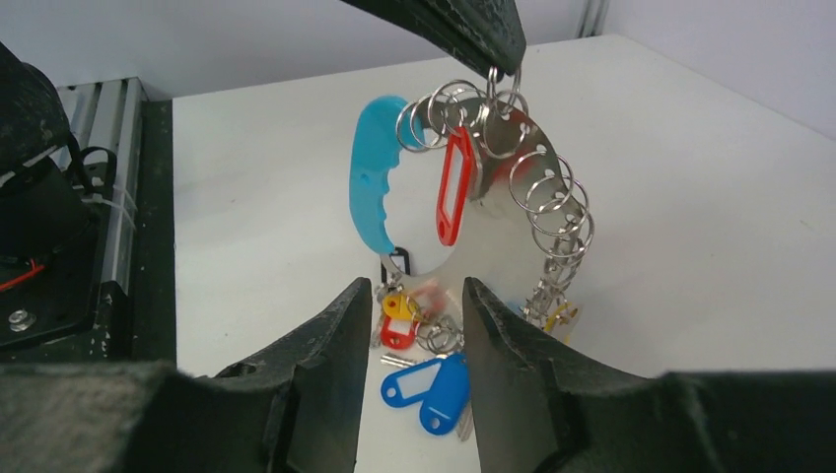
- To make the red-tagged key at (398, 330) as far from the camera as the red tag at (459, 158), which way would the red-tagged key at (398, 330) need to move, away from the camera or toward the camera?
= toward the camera
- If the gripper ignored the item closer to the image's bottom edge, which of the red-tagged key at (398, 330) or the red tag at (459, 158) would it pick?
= the red tag
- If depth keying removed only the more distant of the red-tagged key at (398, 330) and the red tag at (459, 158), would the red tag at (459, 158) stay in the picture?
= yes
